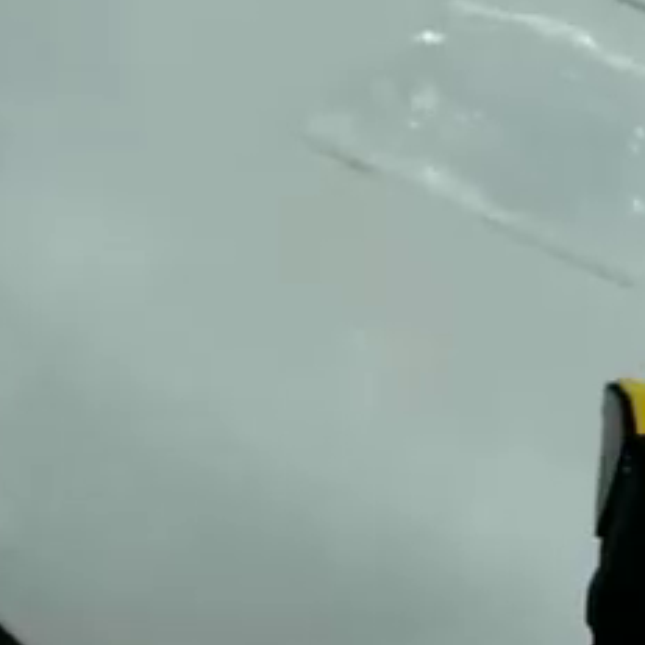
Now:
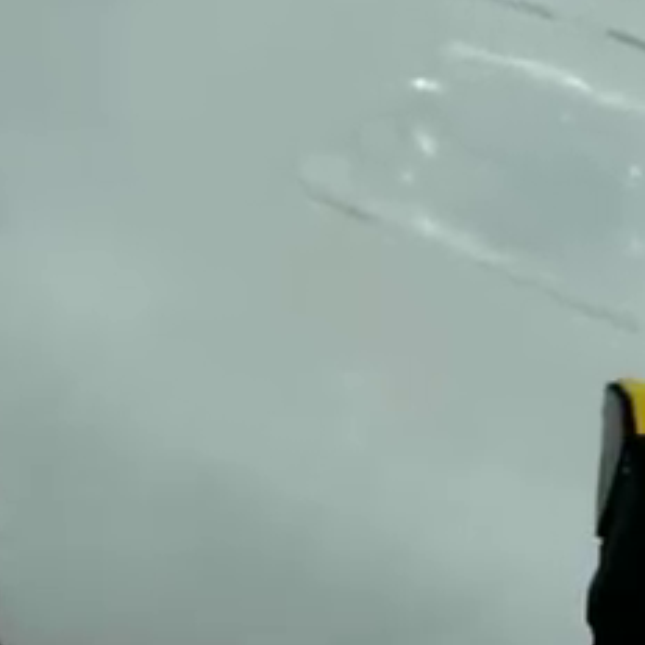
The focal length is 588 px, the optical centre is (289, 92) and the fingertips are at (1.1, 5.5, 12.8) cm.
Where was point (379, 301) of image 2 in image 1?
[383, 259]
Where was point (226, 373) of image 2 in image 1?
[228, 335]
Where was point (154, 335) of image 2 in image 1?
[154, 293]
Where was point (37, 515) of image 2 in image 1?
[40, 484]
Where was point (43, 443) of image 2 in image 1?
[44, 408]
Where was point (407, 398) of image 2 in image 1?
[410, 363]
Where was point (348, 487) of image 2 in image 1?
[352, 460]
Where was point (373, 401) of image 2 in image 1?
[377, 366]
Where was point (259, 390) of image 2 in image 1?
[261, 353]
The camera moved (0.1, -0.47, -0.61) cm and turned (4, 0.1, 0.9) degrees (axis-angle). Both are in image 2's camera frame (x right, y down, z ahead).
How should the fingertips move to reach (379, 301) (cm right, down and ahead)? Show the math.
Same point in image 1: (383, 259)
Lens distortion: small
Without the rotation = (383, 259) rotated by (-4, -0.1, -0.9) degrees = (387, 303)
Shift in x = 387 − 379 = 8 px, too small to triangulate
Estimated depth ≈ 22.9 cm
Right of the camera ≈ 3.7 cm
Down from the camera ≈ 8.6 cm
From the fingertips = (right, down, depth) − fingertips = (3.7, 8.6, 22.9) − (1.1, 5.5, 12.8) = (2.6, 3.1, 10.1) cm
Between the fingers? no
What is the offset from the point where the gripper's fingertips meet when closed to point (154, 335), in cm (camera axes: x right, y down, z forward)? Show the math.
Same point in image 1: (154, 293)
Lens distortion: too large to triangulate
Estimated depth ≈ 20.8 cm
Right of the camera ≈ -5.2 cm
Down from the camera ≈ 9.3 cm
From the fingertips = (right, down, depth) − fingertips = (-5.2, 9.3, 20.8) − (1.1, 5.5, 12.8) = (-6.3, 3.8, 8.0) cm
Between the fingers? no
